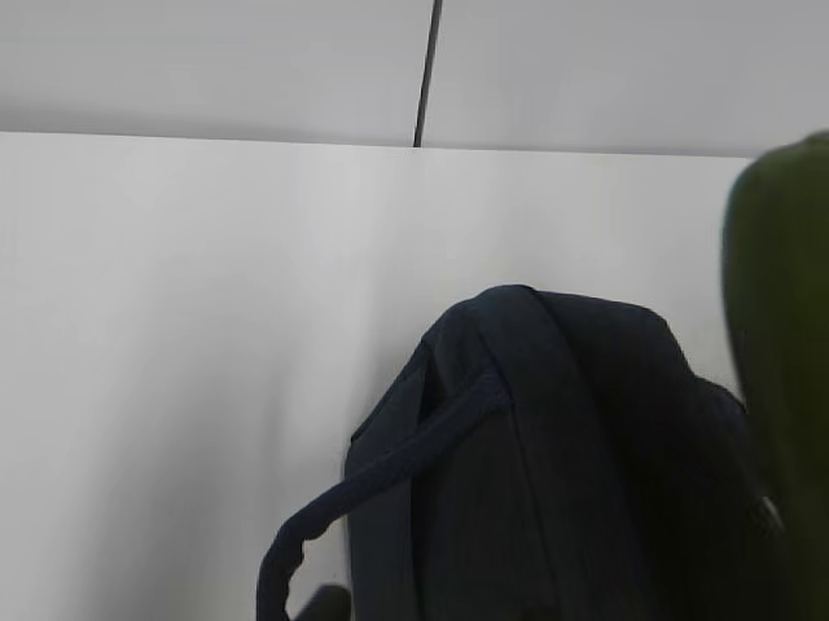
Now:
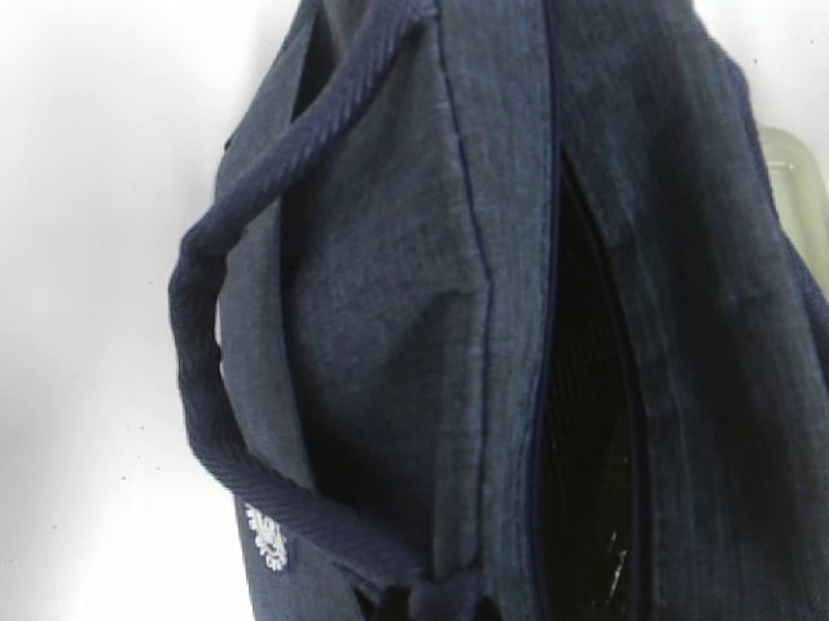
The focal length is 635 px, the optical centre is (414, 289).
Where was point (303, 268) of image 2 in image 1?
[424, 521]
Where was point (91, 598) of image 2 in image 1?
out of view
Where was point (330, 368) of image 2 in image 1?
[445, 598]
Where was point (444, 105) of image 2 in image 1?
[511, 420]
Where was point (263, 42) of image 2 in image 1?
[384, 331]
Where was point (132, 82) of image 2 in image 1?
[290, 368]
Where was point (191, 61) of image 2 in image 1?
[331, 349]
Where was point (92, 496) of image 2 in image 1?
out of view
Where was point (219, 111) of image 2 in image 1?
[351, 386]
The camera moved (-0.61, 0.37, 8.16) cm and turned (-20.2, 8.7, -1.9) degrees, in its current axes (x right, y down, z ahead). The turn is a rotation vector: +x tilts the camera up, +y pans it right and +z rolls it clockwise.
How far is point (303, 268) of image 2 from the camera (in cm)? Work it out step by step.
In image 1: (424, 521)
Lens distortion: small
Corrected for the turn = (424, 521) rotated by (20.2, -8.7, 1.9) degrees = (325, 287)
Shift in x = 325 - 303 = 22 px
Pixels from centre = 325 - 414 = -89 px
Depth = (focal length * move right - pixels from centre * move ahead) / shift = (635 * (-0.61) - (-89) * 8.16) / 22 = (-387.35 - (-726.24)) / 22 = 338.89 / 22 = 15.4 cm
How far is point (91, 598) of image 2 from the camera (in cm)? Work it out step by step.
In image 1: out of view, so can't triangulate
Depth by eye ~ 26.4 cm
